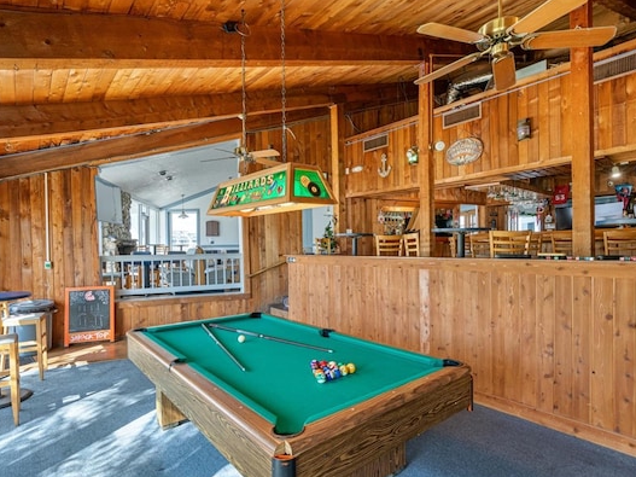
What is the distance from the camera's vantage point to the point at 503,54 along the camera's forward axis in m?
2.60

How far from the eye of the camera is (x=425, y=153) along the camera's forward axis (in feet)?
15.9

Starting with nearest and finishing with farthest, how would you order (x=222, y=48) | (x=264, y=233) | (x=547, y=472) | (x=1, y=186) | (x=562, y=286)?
(x=547, y=472) → (x=562, y=286) → (x=222, y=48) → (x=1, y=186) → (x=264, y=233)

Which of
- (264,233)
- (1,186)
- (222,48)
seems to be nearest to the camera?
(222,48)

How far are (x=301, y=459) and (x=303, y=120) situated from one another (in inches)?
276

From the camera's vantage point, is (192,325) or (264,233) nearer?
(192,325)

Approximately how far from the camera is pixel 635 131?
3.95 m

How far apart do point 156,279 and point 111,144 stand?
7.57 feet

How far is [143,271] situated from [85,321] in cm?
109

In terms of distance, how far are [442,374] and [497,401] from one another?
1.91 meters

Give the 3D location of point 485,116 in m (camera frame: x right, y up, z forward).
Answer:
(2.26, 1.64, 5.22)

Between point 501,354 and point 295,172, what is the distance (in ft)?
7.87

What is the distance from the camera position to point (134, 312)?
241 inches

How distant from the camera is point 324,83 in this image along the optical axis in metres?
6.43

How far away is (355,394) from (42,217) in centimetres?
584

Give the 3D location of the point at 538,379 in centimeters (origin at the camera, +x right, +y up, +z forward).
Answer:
(181, -115, 313)

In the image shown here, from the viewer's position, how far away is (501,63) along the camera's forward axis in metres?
2.69

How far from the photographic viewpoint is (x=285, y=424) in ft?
4.91

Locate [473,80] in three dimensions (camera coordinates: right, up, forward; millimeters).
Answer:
(2514, 2546, 6262)

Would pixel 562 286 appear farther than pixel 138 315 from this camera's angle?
No

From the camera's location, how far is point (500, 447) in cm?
272

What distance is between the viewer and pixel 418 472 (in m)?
2.41

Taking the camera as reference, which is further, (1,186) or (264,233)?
(264,233)
